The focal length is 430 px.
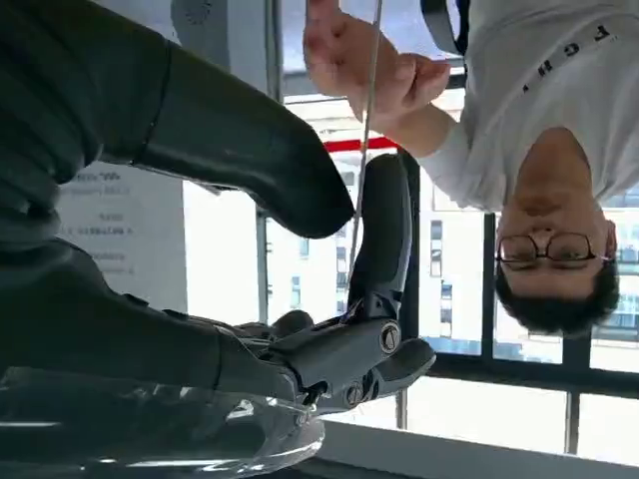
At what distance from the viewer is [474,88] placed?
2.714 ft

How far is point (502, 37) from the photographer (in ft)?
2.605

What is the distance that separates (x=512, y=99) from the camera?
0.779 meters

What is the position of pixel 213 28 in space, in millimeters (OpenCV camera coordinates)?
(-293, -588, 1230)

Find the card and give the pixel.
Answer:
[367,131]

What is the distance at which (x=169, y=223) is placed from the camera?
3.088 metres

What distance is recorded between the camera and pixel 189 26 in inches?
49.76

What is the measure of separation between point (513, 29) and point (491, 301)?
114.07 inches

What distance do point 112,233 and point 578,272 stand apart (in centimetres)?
325.3

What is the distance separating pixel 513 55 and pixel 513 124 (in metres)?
0.128

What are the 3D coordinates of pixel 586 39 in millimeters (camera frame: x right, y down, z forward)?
(469, -353, 715)

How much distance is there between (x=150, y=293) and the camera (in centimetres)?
313.8

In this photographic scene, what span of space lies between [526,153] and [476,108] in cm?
13.3

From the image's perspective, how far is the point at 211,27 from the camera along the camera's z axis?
4.043ft

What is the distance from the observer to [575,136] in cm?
73.3
